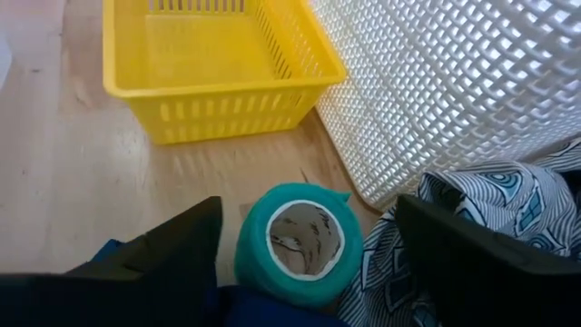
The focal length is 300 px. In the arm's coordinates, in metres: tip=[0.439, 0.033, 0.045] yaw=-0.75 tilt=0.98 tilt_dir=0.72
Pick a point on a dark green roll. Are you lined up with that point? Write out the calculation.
Dark green roll: pixel (300, 244)
Spot straight below the gripper: (310, 225)
Error right in the picture ≈ 0.003 m
Error up in the picture ≈ 0.006 m (measured parallel to the ground, though from here the point appears below the landing spot)
Picture right, in the arm's axes = (cos(yaw), sin(yaw)) = (cos(-0.75), sin(-0.75)) = (0.732, -0.682)
Picture up, in the arm's axes = (-sin(yaw), cos(yaw)) = (0.682, 0.732)
Move = error right · picture right + error up · picture up = 0.003 · (0.732, -0.682) + 0.006 · (0.682, 0.732) = (0.006, 0.002) m
New position = tip + move = (0.439, 0.033) + (0.006, 0.002) = (0.445, 0.035) m
Length of the move = √(0.006² + 0.002²) = 0.006 m
Lined up (within 0.02 m)? 0.006 < 0.02, so yes
